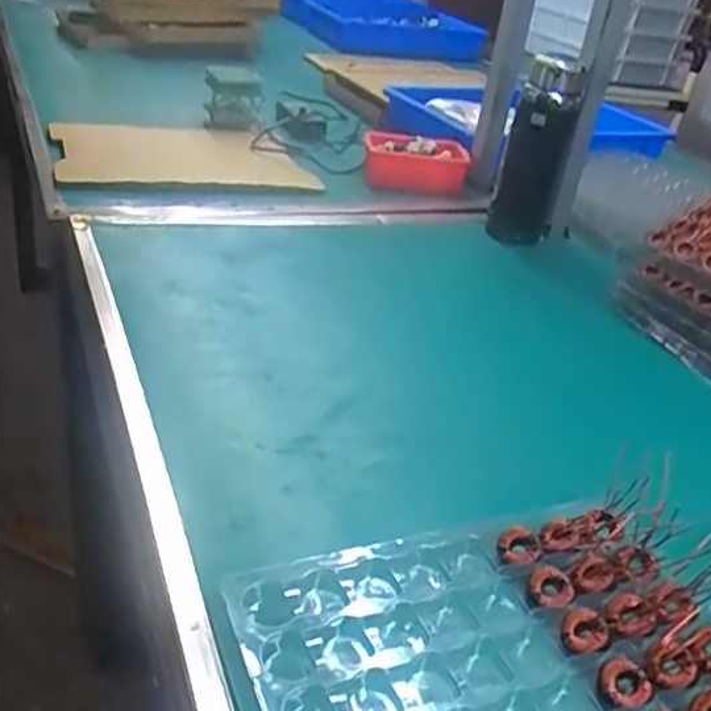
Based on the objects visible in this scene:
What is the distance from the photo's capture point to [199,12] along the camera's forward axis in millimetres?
1921

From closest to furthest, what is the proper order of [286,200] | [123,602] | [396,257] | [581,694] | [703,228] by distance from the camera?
[581,694] < [703,228] < [396,257] < [286,200] < [123,602]

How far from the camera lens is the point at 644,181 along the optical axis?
119.8 cm

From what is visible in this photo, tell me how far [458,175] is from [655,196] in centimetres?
29.9

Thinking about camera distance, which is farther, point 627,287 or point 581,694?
point 627,287

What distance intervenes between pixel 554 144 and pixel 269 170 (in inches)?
17.11

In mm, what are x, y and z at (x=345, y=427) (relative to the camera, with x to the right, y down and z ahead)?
(-8, 57, 608)

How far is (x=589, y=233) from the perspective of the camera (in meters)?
1.065

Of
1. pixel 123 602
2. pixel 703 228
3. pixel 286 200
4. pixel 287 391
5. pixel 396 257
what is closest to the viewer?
pixel 287 391

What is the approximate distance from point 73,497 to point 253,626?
3.789 ft

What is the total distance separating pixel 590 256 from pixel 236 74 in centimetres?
70.4

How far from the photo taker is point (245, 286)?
777 millimetres

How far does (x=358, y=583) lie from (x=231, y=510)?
0.102 m

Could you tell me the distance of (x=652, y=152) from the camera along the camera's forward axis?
4.440ft

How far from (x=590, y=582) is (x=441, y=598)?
9.6 cm

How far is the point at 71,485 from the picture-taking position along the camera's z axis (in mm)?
1465

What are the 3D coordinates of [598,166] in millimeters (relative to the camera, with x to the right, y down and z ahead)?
(371, -289, 1172)

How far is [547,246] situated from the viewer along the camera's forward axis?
104.7cm

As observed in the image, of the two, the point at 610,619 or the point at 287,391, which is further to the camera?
the point at 287,391

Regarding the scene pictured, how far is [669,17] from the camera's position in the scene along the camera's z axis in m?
2.362

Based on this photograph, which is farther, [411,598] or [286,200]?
[286,200]

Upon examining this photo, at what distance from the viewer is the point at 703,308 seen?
2.584 feet

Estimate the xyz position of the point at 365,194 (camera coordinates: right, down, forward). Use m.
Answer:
(0.015, -0.239, 1.136)
